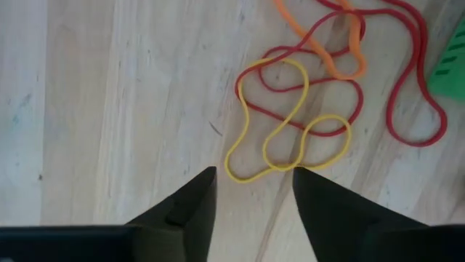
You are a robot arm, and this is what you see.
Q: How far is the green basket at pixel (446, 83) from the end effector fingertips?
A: 116 mm
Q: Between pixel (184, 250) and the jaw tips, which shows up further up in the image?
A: the jaw tips
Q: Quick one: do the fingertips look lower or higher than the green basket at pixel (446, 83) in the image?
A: lower
